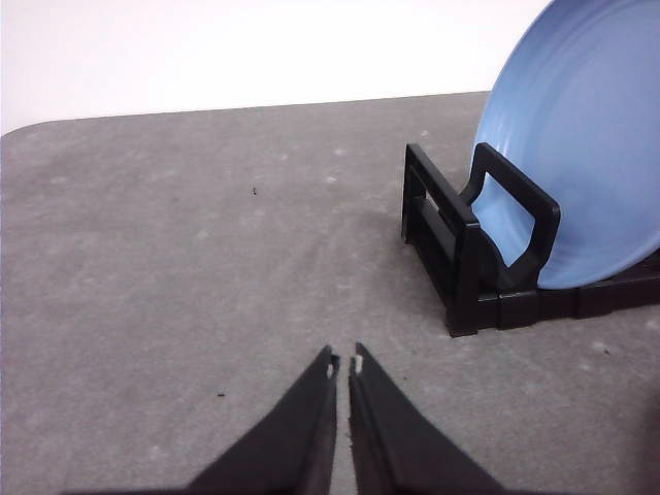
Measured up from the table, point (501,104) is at 0.090 meters.
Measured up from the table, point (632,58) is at 0.139 meters.
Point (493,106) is 0.088 meters above the table.
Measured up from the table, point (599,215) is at 0.058 meters.
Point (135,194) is 0.000 meters above the table.
